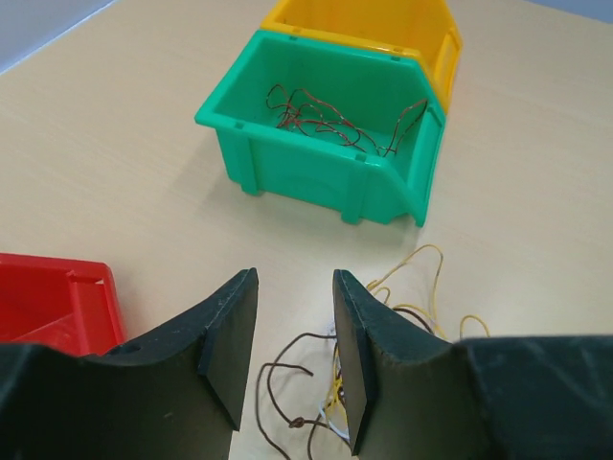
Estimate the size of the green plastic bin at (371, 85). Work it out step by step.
Physical size ≈ 19.1 cm
Edges: (203, 105), (437, 152)
Size in the image = √((437 - 203)² + (152 - 105)²) = 239 px
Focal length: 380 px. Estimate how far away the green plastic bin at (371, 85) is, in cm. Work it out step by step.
Distance from the camera = focal length · physical size / size in the image = 380 · 19.1 / 239 = 30.4 cm
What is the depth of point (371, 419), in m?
0.078
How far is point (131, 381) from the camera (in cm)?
5.1
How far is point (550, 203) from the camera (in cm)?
32.5
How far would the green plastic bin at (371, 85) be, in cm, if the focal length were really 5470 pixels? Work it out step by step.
Distance from the camera = focal length · physical size / size in the image = 5470 · 19.1 / 239 = 437.1 cm
